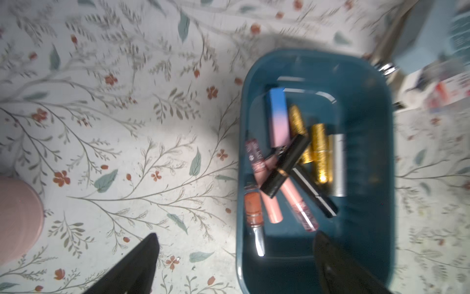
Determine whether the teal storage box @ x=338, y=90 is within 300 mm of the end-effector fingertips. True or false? true
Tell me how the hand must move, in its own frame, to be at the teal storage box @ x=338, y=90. 136 mm right, then 53 mm up, then 161 mm forward
